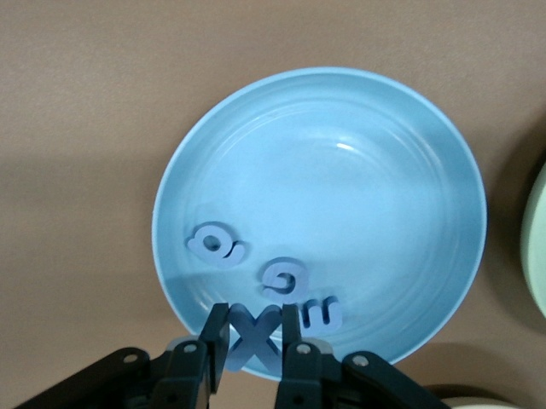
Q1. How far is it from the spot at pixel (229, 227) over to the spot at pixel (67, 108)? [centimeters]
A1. 12.0 centimeters.

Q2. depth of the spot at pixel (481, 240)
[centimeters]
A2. 19.7 centimeters.

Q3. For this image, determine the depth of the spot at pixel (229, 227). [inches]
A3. 8.4 inches.

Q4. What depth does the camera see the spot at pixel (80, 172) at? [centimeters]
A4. 20.5 centimeters.

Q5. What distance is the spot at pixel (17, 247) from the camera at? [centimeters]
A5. 21.6 centimeters.

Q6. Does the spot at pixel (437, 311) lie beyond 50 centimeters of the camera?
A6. No.

